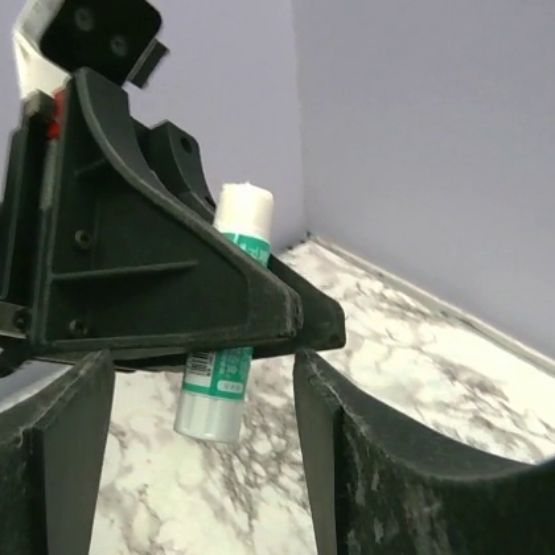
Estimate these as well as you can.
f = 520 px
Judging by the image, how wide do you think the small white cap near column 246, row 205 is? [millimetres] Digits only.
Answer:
16
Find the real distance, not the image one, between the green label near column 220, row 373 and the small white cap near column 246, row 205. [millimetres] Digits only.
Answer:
50
